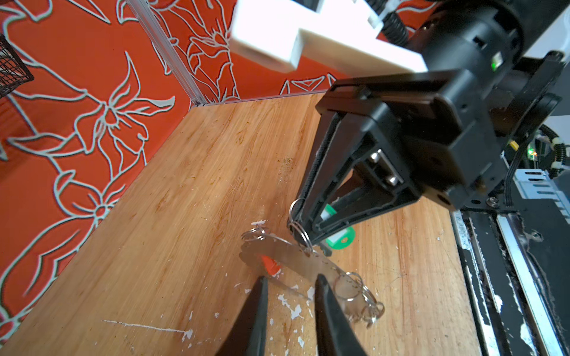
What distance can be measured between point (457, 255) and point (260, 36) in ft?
1.063

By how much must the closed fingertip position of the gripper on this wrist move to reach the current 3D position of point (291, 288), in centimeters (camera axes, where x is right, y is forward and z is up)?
(0.4, 18.9, -10.5)

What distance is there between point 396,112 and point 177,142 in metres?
0.647

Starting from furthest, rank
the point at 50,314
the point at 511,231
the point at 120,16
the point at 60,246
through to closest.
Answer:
the point at 120,16 → the point at 60,246 → the point at 50,314 → the point at 511,231

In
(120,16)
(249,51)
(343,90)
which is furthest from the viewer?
(120,16)

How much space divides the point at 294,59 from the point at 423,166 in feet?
0.286

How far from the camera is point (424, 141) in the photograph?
92mm

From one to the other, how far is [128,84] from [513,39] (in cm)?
75.8

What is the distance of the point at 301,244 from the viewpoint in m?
0.132

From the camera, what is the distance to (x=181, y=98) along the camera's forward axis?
2.415 feet

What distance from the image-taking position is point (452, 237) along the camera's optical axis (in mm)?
269

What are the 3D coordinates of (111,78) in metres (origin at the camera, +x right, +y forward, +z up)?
(-0.473, 0.532, 0.233)

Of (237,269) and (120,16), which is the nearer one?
(237,269)

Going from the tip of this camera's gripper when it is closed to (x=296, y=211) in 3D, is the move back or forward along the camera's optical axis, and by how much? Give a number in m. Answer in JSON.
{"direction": "forward", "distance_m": 0.036}

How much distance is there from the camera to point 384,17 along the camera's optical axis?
104mm

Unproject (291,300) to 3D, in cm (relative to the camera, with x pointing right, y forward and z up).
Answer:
(0.5, 27.6, -16.6)

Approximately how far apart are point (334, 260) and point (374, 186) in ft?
0.628

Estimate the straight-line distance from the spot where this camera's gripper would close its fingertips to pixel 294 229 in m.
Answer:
0.038

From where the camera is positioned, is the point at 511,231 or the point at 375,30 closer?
the point at 375,30

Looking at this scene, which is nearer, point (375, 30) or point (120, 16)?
point (375, 30)

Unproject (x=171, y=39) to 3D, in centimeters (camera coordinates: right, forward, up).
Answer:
(-38.3, 65.2, 40.5)

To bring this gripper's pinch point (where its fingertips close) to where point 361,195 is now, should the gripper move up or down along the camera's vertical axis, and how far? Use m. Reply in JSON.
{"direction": "up", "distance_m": 0.035}

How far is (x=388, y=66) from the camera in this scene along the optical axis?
0.314 ft

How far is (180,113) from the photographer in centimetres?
72.9

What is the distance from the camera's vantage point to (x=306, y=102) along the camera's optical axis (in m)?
0.553

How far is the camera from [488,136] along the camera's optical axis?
0.084m

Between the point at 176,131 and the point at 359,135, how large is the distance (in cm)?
69.7
